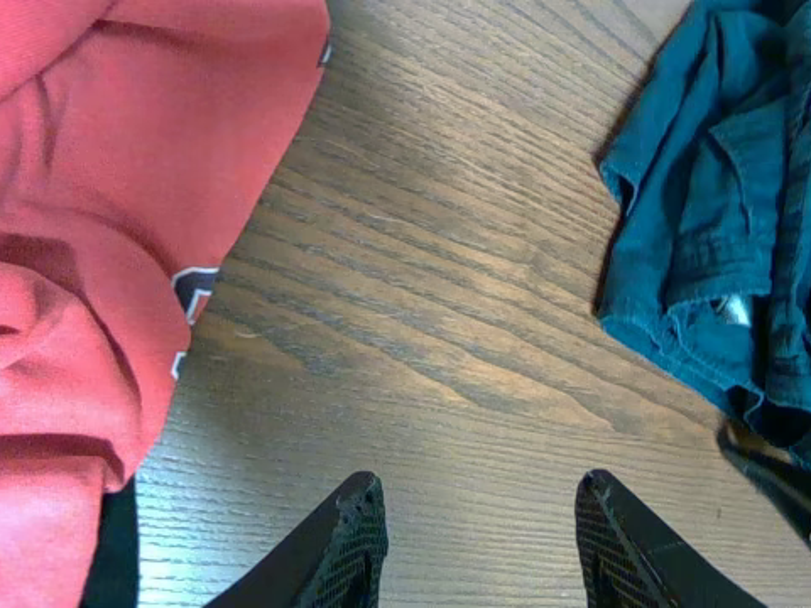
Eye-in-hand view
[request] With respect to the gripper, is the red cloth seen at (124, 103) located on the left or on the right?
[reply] Left.
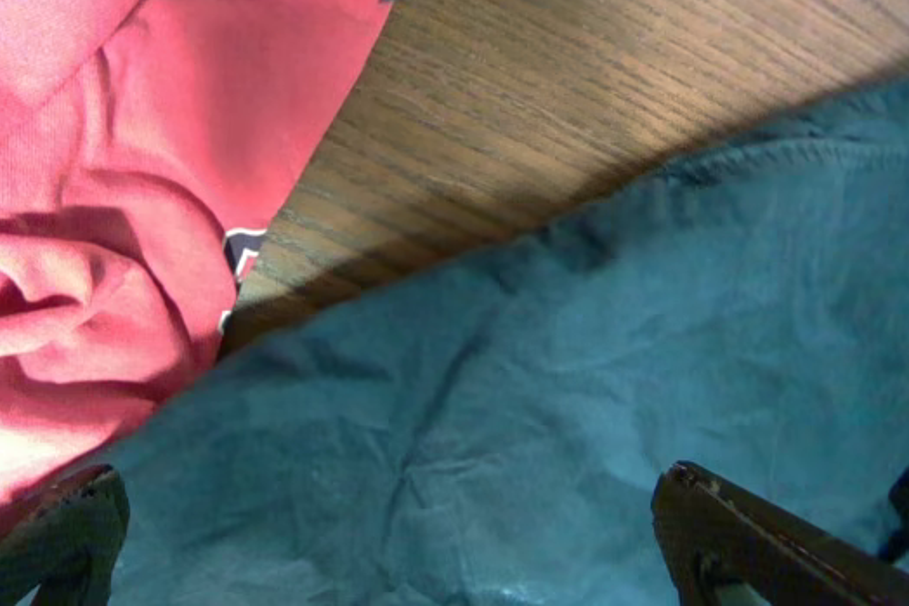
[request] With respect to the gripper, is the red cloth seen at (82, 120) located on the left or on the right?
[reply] Left.
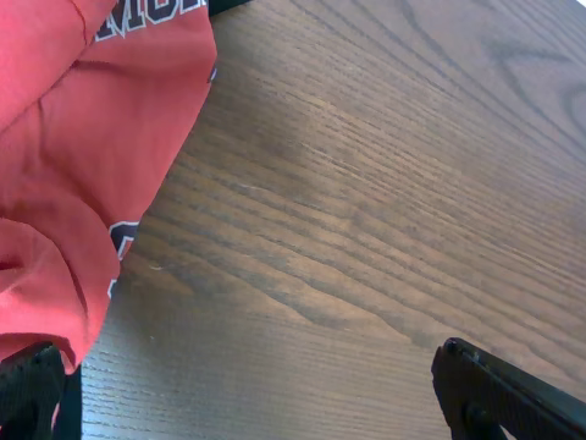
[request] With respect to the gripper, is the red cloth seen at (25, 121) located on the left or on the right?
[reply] Left.
